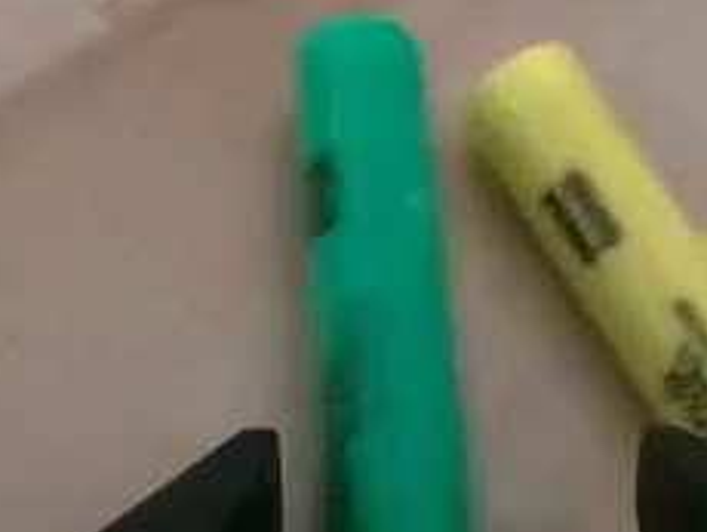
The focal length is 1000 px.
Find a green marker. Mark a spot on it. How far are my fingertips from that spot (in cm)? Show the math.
Where the fingertips would meet: pixel (469, 482), depth ≈ 11.0 cm
Green marker: pixel (385, 361), depth ≈ 11.6 cm
Ahead = object depth - fingertip depth = 11.6 - 11.0 = 0.6 cm
Right of the fingertips ≈ -0.9 cm
Down from the fingertips ≈ -1.3 cm
Distance = sqrt(ahead^2 + right^2 + down^2) = sqrt(0.6^2 + (-0.9)^2 + (-1.3)^2) = 1.7 cm
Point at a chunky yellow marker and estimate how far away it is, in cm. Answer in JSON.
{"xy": [647, 315], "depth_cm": 12.6}
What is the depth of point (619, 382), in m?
0.138
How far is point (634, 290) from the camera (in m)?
0.128
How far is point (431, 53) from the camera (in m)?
0.158
